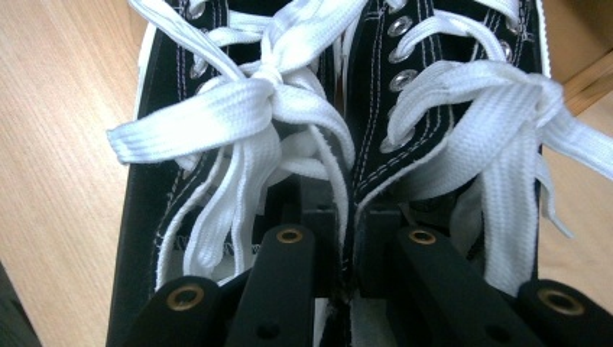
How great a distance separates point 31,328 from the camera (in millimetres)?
158

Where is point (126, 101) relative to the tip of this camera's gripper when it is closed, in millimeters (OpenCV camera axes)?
(-113, -48, 69)

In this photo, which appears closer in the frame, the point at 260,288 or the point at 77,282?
the point at 260,288

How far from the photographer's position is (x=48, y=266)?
161 millimetres

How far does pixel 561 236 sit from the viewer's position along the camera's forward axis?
0.18 m

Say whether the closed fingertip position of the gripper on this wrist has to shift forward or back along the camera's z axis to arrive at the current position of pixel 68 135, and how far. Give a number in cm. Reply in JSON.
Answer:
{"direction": "forward", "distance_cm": 6.3}

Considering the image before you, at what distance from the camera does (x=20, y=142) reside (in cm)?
17.3

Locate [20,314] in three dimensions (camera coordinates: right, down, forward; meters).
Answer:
(-0.146, 0.073, 0.161)

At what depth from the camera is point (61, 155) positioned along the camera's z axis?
17.3cm

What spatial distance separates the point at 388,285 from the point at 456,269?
0.02 m

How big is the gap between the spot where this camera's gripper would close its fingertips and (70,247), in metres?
0.15

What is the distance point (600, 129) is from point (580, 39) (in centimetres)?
6.0

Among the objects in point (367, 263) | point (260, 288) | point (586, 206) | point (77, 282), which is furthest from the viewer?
point (586, 206)

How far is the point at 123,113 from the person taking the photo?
18.0 centimetres

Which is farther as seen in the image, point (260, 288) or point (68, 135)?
point (68, 135)

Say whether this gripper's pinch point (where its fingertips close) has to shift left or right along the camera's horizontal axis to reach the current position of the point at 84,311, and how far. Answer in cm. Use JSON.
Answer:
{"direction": "left", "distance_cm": 12.1}

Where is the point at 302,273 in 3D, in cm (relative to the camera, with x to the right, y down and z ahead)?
(-0.1, 2.0, 6.1)

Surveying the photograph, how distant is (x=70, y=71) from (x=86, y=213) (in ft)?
0.28

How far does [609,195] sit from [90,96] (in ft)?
1.03

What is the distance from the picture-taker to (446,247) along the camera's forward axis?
0.222 feet

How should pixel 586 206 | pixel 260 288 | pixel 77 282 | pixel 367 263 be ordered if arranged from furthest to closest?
1. pixel 586 206
2. pixel 77 282
3. pixel 367 263
4. pixel 260 288

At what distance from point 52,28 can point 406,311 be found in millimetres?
241

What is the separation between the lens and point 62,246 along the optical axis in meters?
0.16

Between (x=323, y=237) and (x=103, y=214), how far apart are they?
0.14m

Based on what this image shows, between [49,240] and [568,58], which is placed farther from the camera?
[568,58]

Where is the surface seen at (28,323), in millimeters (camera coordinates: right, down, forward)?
(-141, 76, 158)

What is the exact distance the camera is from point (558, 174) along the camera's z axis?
0.19 m
